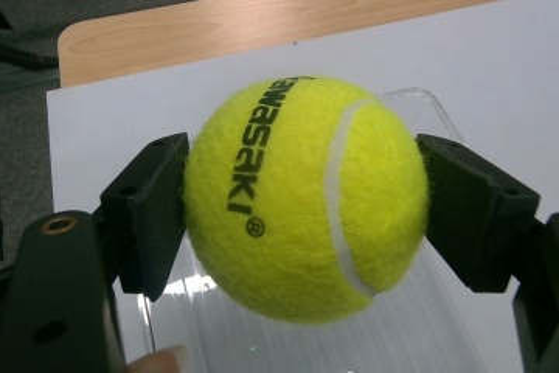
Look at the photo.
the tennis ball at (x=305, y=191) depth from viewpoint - 7.7 centimetres
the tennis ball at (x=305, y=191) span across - 6.5 centimetres
